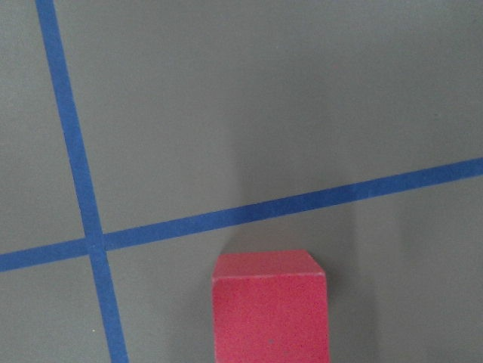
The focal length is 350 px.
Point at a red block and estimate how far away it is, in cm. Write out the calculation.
Position in the image: (269, 294)
Opposite edges: (213, 310), (326, 305)
Span in pixels = √((326 − 213)² + (310 − 305)²) = 113 px
Actual span ≈ 5.0 cm
Depth = focal length × actual span ÷ span in pixels = 350 × 5.0 ÷ 113 = 15.5 cm
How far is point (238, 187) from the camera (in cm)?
20.3
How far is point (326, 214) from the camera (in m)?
0.20
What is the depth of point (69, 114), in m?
0.20
